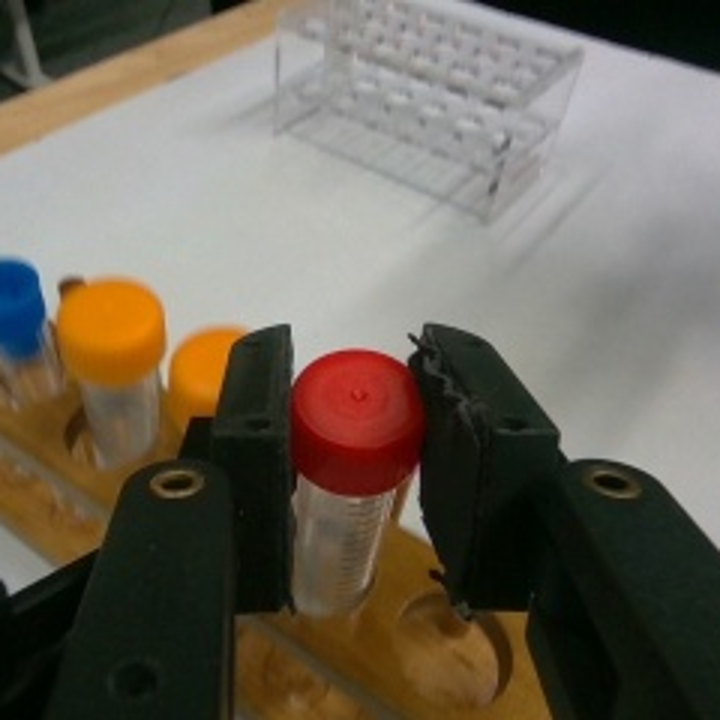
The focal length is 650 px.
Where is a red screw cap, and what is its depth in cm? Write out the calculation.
Position in the image: (358, 427)
Edge pixels: (358, 352), (358, 496)
Size in the image = 496 − 352 = 144 px
Physical size ≈ 2.0 cm
Distance = focal length × physical size / size in the image = 650 × 2.0 / 144 = 9.0 cm
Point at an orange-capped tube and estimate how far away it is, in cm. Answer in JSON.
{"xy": [109, 322], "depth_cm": 12.6}
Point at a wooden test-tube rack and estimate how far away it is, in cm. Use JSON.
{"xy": [397, 661], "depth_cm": 12.3}
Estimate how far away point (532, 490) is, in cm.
7.4
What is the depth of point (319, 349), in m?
0.295
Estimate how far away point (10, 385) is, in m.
0.157
